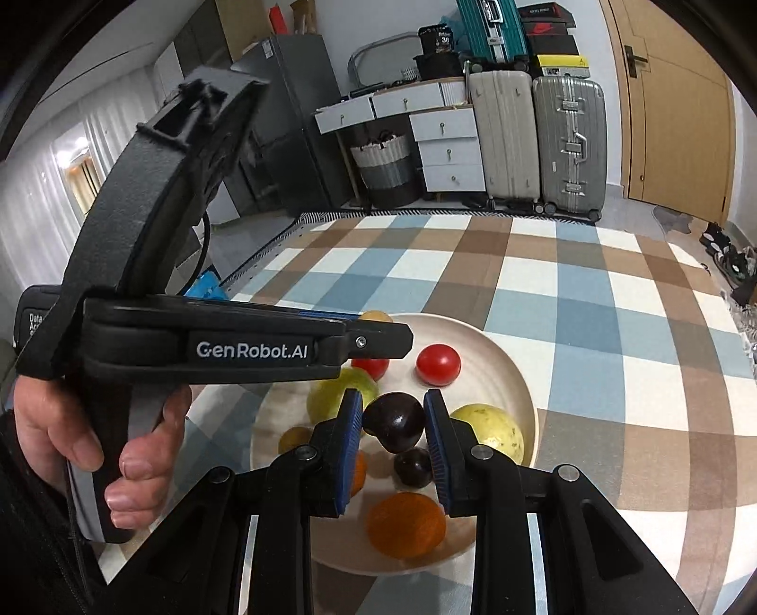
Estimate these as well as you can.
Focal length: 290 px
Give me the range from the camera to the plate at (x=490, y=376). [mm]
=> 202 mm
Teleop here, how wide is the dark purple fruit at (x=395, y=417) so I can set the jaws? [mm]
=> 26 mm
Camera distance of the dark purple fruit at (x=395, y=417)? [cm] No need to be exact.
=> 12 cm
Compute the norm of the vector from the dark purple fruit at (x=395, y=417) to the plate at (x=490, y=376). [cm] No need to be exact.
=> 11 cm
